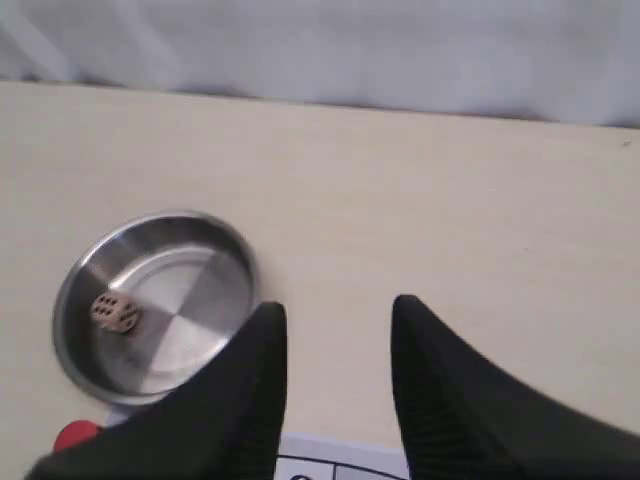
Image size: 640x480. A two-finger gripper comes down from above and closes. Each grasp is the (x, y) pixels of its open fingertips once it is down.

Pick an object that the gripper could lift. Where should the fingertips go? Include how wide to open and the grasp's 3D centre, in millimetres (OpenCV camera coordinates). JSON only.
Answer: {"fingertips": [[71, 420], [121, 351]], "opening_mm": 62, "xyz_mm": [-184, 136, 413]}

